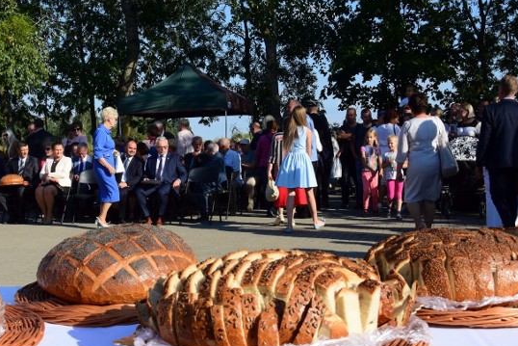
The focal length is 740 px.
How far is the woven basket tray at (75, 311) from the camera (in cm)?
231.9
